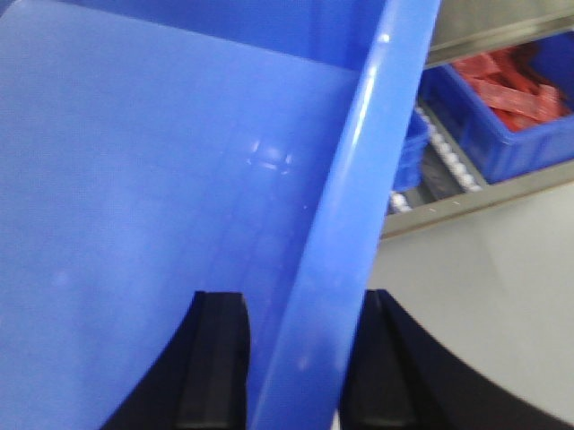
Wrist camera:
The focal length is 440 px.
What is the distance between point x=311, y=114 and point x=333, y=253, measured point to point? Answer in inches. 7.9 inches
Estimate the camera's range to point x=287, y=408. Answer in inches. 3.8 inches
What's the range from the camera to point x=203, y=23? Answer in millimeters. 335 millimeters
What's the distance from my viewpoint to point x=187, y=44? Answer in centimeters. 33.3 centimeters
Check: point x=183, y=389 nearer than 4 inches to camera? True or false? True
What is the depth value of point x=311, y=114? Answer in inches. 11.9 inches
